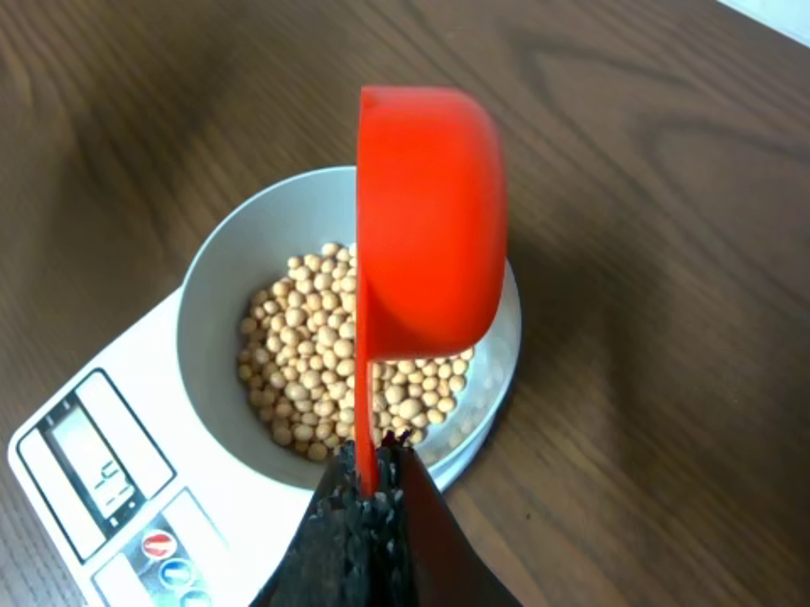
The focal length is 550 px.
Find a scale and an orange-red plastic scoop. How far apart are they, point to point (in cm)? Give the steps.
Scale: pixel (171, 525), depth ≈ 22.9 cm
Orange-red plastic scoop: pixel (429, 161), depth ≈ 9.8 cm
Gap across the image ≈ 15.1 cm
Depth gap = 22.9 - 9.8 = 13.1 cm
Total distance = √(gap across the image² + depth gap²) = √(15.1² + 13.1²) = 20.0 cm
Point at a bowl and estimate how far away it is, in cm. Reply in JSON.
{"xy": [294, 218], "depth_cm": 22.3}
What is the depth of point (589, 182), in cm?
29.4
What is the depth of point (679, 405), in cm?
24.5
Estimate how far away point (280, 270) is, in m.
0.24
